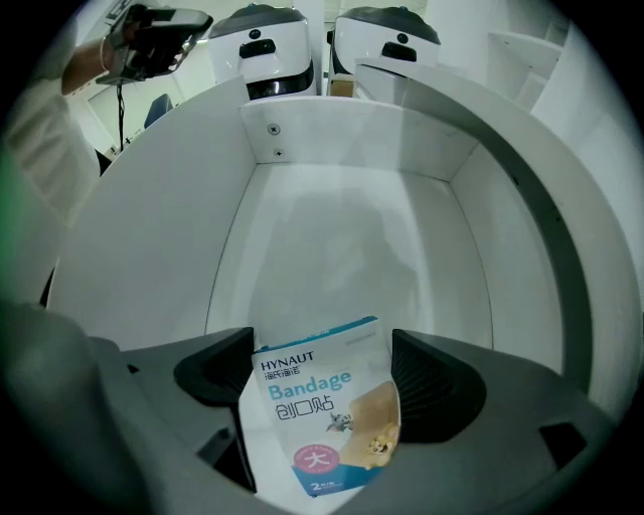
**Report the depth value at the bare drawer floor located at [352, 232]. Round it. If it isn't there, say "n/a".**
approx. 6 inches

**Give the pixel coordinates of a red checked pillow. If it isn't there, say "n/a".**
n/a

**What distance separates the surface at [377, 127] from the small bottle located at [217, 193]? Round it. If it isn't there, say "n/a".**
n/a

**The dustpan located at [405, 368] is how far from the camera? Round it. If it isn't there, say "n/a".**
n/a

